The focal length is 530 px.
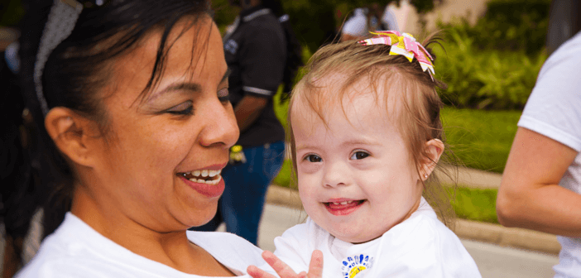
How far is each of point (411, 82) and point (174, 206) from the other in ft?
2.99

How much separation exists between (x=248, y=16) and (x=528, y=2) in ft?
56.7

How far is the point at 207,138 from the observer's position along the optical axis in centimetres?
131

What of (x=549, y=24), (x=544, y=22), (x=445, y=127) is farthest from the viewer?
(x=544, y=22)

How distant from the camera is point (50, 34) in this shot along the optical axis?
1.19 meters

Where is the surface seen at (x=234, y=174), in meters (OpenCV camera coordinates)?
(-0.36, 0.23, 3.43)

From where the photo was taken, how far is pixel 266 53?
3.58m

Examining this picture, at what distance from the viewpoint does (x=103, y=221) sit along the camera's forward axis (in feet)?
4.36

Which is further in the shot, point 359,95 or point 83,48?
point 359,95

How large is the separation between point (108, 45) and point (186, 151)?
30cm

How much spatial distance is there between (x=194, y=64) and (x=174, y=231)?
0.48 meters

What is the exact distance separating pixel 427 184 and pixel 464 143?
498 mm

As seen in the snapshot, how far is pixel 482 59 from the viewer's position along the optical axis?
43.0 ft

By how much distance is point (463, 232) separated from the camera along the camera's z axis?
600 cm

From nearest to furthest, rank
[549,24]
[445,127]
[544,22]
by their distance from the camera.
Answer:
[445,127] → [549,24] → [544,22]

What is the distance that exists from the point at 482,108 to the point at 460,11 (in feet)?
24.0

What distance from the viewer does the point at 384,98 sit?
1.69m

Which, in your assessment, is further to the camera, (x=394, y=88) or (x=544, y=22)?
(x=544, y=22)

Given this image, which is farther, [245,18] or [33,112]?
[245,18]

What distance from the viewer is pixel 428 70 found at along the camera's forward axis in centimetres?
189

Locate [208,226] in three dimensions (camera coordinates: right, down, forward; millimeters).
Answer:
(-463, 496, 3016)

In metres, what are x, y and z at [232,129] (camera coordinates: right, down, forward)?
(-0.15, -0.02, 1.36)

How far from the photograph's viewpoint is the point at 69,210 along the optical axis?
54.7 inches
